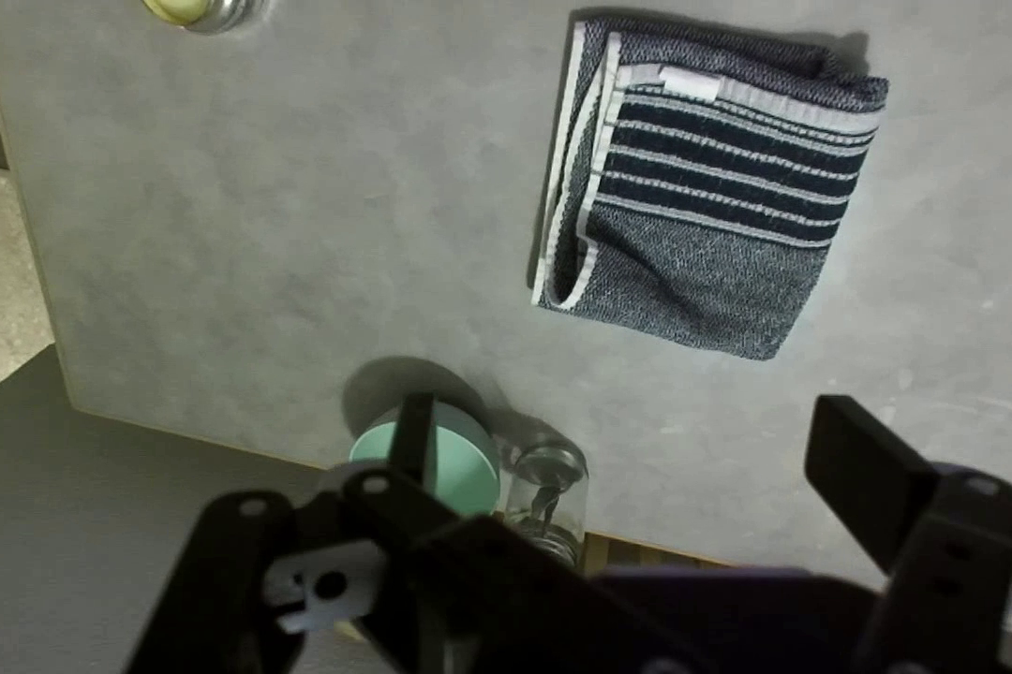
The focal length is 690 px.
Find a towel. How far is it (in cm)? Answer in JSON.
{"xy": [723, 188], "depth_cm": 50.2}
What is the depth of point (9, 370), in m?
1.877
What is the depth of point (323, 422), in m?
0.767
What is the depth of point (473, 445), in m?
0.646
